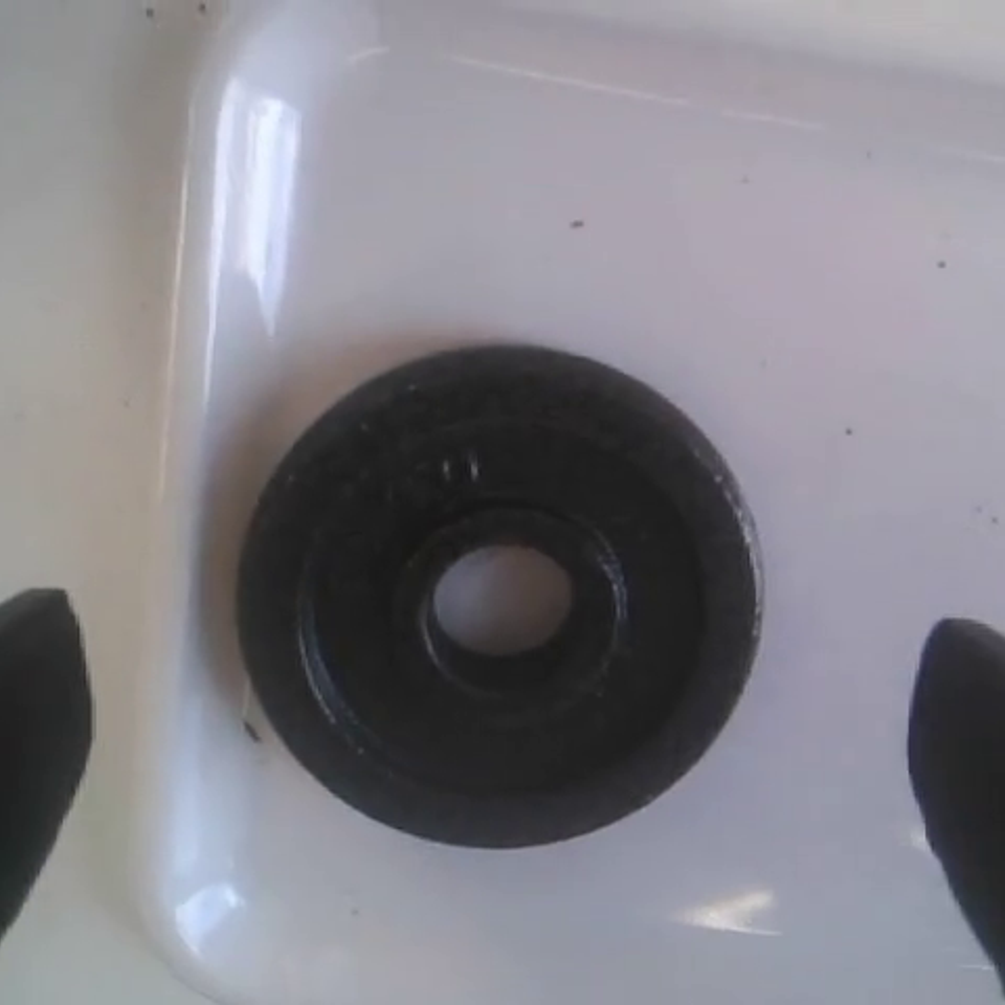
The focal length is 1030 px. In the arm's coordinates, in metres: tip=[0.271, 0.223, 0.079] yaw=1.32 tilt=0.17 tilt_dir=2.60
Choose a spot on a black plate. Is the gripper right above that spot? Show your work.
Black plate: at (503, 599)
Going straight down, the gripper lands at: (493, 562)
Gap right in the image ≈ 0.002 m
Gap up in the image ≈ -0.008 m
Image right, in the arm's axes = (cos(yaw), sin(yaw)) = (cos(1.32), sin(1.32)) = (0.248, 0.969)
Image up, in the arm's axes = (-sin(yaw), cos(yaw)) = (-0.969, 0.248)
Move = gap right × image right + gap up × image up = 0.002 × (0.248, 0.969) + (-0.008) × (-0.969, 0.248) = (0.008, 0.000) m
New position = tip + move = (0.271, 0.223) + (0.008, 0.000) = (0.279, 0.223) m
Length of the move = √(0.008² + 0.000²) = 0.008 m
Lined up (within 0.02 m)? 0.008 < 0.02, so yes
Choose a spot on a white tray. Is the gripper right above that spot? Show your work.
White tray: at (903, 273)
Going straight down, the gripper lands at: (493, 562)
Gap right in the image ≈ 0.071 m
Gap up in the image ≈ 0.052 m
Image right, in the arm's axes = (cos(yaw), sin(yaw)) = (cos(1.32), sin(1.32)) = (0.248, 0.969)
Image up, in the arm's axes = (-sin(yaw), cos(yaw)) = (-0.969, 0.248)
Move = gap right × image right + gap up × image up = 0.071 × (0.248, 0.969) + 0.052 × (-0.969, 0.248) = (-0.033, 0.082) m
New position = tip + move = (0.271, 0.223) + (-0.033, 0.082) = (0.238, 0.305) m
Length of the move = √((-0.033)² + 0.082²) = 0.088 m
Lined up (within 0.02 m)? 0.088 ≥ 0.02, so no
